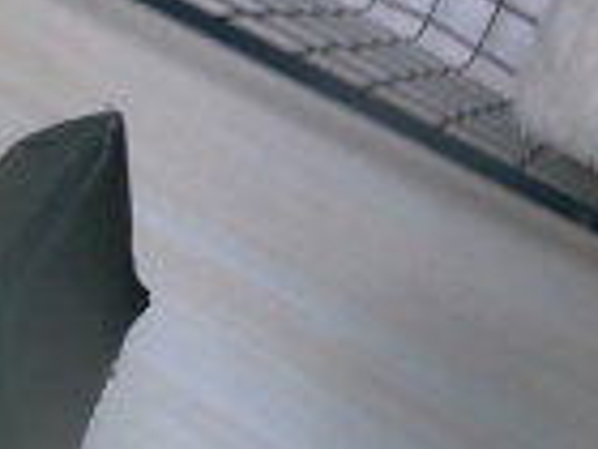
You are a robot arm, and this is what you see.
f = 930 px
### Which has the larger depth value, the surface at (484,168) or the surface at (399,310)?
surface at (399,310)

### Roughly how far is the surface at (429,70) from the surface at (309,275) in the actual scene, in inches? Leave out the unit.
2.2

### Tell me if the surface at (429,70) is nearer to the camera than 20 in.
Yep.

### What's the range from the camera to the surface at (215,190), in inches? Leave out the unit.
9.1

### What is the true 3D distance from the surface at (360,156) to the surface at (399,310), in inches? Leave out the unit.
1.4

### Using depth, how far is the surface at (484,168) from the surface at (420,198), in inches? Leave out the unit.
3.4

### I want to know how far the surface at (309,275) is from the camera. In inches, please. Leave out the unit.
8.8

